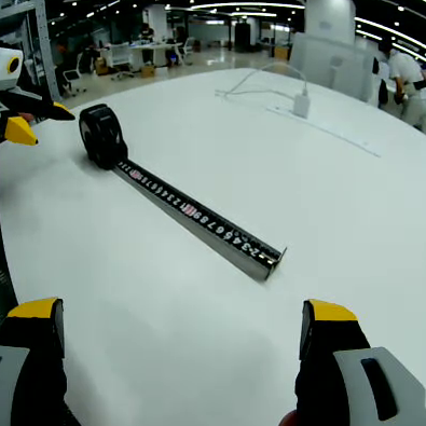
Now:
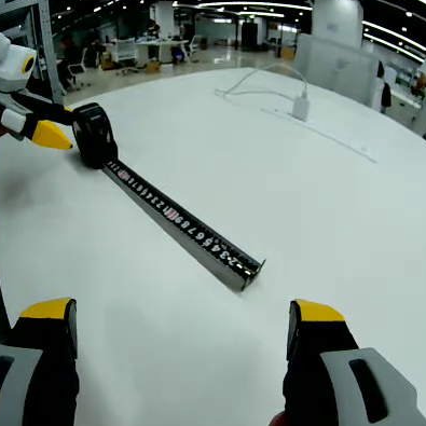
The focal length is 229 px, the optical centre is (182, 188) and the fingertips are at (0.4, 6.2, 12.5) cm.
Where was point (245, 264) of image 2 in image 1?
[267, 254]
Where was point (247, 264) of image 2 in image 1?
[269, 254]
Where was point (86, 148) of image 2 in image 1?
[94, 149]
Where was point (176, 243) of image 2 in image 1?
[195, 237]
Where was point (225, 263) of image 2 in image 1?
[248, 254]
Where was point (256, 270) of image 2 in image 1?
[277, 259]
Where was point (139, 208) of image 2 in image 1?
[155, 206]
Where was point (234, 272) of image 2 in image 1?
[258, 262]
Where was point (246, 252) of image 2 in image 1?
[267, 243]
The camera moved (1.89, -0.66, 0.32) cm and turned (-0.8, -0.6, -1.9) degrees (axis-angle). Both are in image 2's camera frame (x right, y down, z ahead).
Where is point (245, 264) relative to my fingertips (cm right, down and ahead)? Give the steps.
Same point in image 1: (267, 254)
Lens distortion: too large to triangulate
Depth by eye ~ 17.2 cm
Right of the camera ~ 5.0 cm
Down from the camera ~ 6.2 cm
Offset = (right, down, depth) - fingertips = (5.0, 6.2, 17.2) - (0.4, 6.2, 12.5) = (4.6, 0.0, 4.7) cm
If I closed now, would that point be between the fingertips? no
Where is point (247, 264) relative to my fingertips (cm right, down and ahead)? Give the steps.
Same point in image 1: (269, 254)
Lens distortion: too large to triangulate
Depth by eye ~ 17.1 cm
Right of the camera ~ 5.2 cm
Down from the camera ~ 6.1 cm
Offset = (right, down, depth) - fingertips = (5.2, 6.1, 17.1) - (0.4, 6.2, 12.5) = (4.8, -0.1, 4.6) cm
If I closed now, would that point be between the fingertips? no
